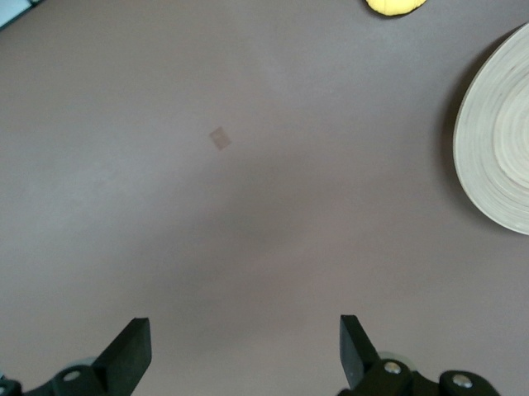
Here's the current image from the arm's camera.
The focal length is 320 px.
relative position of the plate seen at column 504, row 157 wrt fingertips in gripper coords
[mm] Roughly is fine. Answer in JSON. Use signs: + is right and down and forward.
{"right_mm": 335, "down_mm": -98, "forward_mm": 280}
